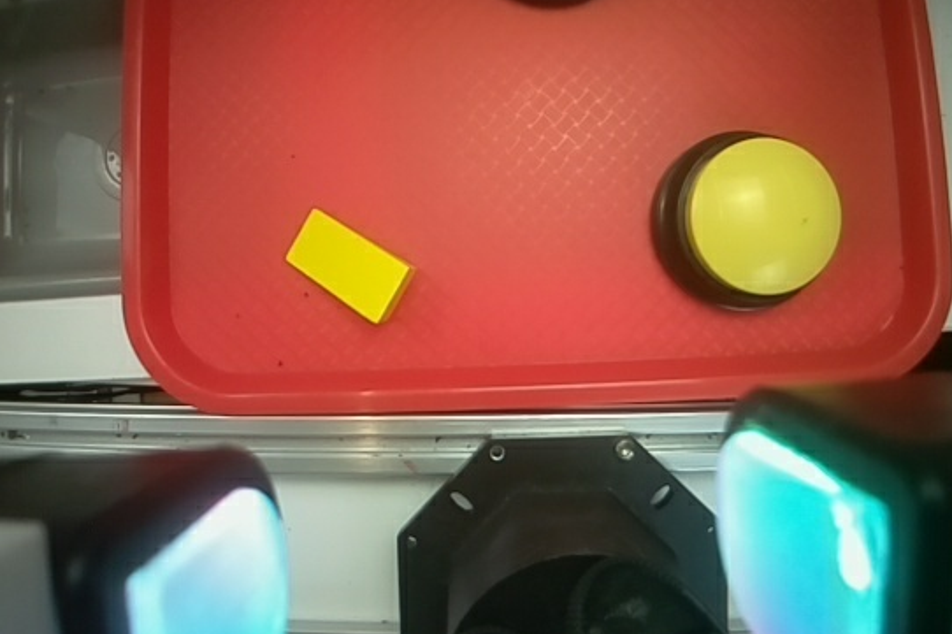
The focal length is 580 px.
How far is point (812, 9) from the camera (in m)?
0.35
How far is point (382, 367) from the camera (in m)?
0.33
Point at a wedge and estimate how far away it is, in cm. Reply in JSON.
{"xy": [350, 264], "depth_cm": 31.9}
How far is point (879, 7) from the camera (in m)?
0.35
